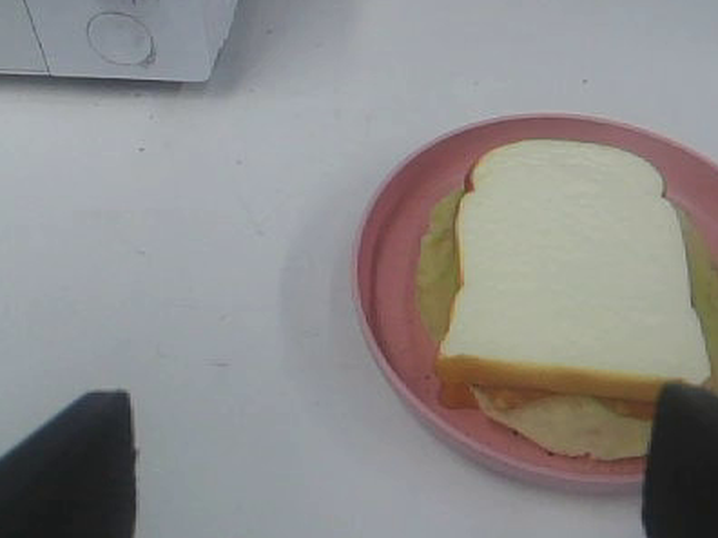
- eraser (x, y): Not in view.
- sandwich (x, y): (573, 263)
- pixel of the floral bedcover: No floral bedcover in this image.
